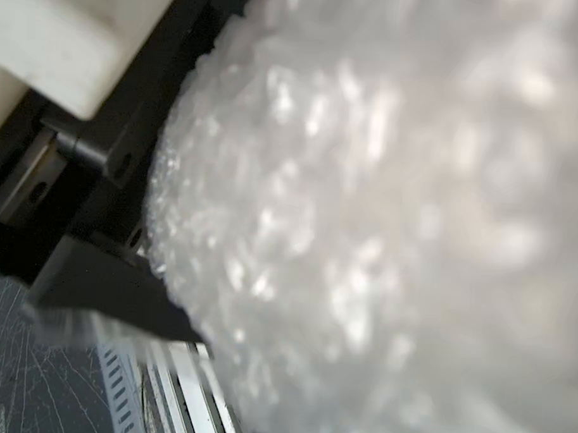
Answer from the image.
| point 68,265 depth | 10.4 centimeters |
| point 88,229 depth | 11.2 centimeters |
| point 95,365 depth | 46.7 centimeters |
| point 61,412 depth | 47.4 centimeters |
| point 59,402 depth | 47.9 centimeters |
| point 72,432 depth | 46.0 centimeters |
